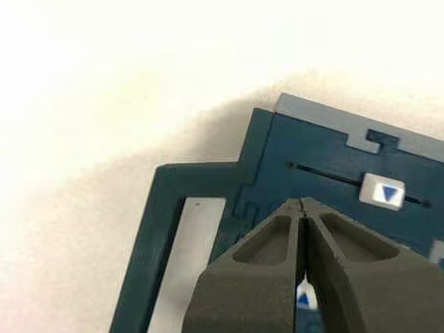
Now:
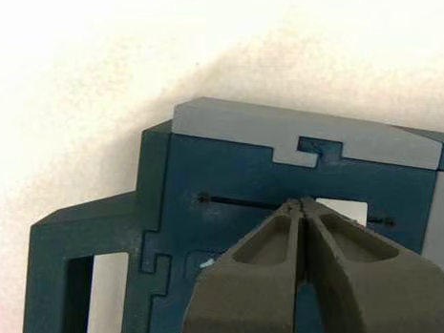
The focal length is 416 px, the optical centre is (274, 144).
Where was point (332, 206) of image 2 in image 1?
[386, 184]
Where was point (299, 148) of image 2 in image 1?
[367, 137]
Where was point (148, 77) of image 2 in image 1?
[232, 81]
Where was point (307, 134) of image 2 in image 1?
[374, 128]
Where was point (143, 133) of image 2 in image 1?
[254, 109]
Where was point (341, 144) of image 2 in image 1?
[397, 139]
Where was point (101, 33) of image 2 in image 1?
[201, 42]
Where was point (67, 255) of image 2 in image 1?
[178, 195]
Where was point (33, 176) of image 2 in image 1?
[123, 147]
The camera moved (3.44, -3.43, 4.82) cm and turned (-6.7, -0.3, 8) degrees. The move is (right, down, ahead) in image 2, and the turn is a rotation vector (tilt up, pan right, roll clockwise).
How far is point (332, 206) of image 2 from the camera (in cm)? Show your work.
Match in image 1: (386, 184)
Lens distortion: small
Corrected for the turn = (386, 184) rotated by (6.7, 0.3, -8) degrees = (389, 119)
Disparity in y = 119 − 206 = -87 px
Pixels from centre = 119 − 144 = -25 px
Depth = (focal length × move down − pixels from centre × move ahead) / disparity = (416 × (-3.43) − (-25) × 4.82) / (-87) = (-1426.88 − (-120.5)) / (-87) = -1306.38 / (-87) = 15.0 cm
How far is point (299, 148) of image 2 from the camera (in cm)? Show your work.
Match in image 1: (367, 137)
Lens distortion: small
Corrected for the turn = (367, 137) rotated by (6.7, 0.3, -8) degrees = (365, 75)
Disparity in y = 75 − 148 = -73 px
Pixels from centre = 75 − 144 = -69 px
Depth = (focal length × move down − pixels from centre × move ahead) / disparity = (416 × (-3.43) − (-69) × 4.82) / (-73) = (-1426.88 − (-332.58)) / (-73) = -1094.3 / (-73) = 15.0 cm
